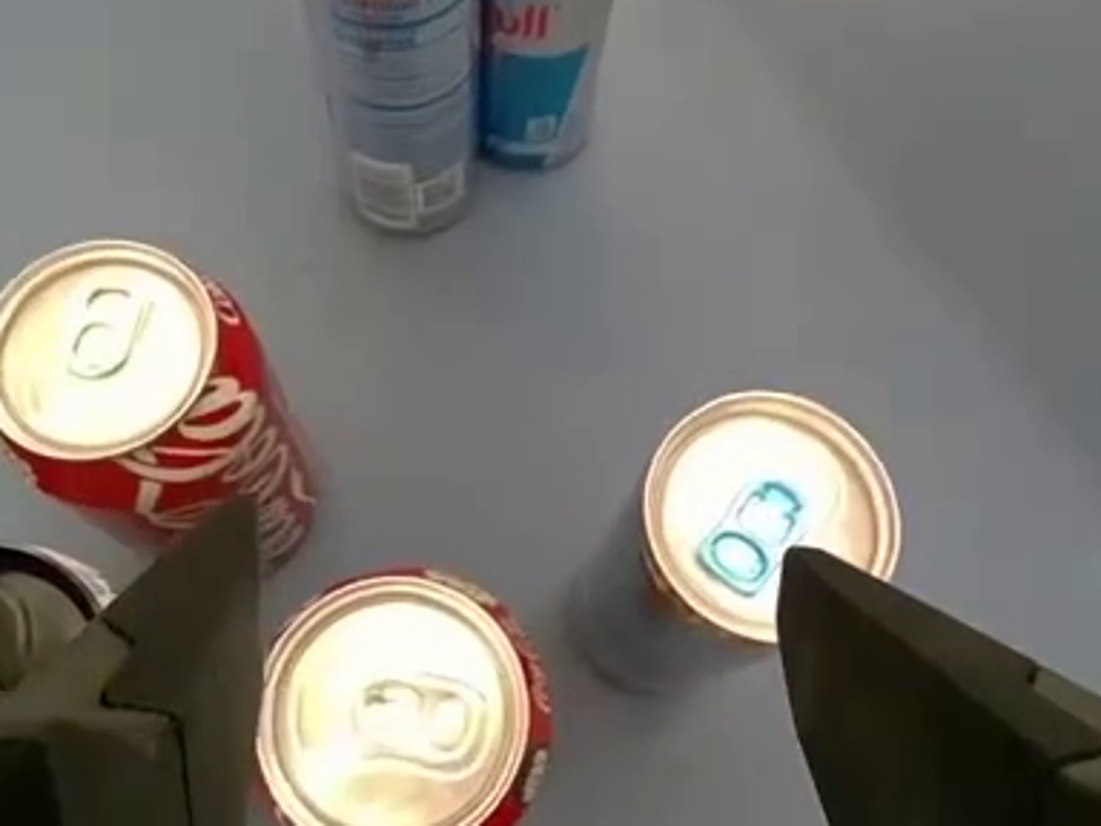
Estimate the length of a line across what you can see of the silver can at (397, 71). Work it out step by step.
Physical size ≈ 4.8 cm
Endpoints: (319, 71), (474, 71)
Apparent size = 474 - 319 = 155 px
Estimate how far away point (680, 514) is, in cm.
18.7
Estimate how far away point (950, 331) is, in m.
0.35
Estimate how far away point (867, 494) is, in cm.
18.9
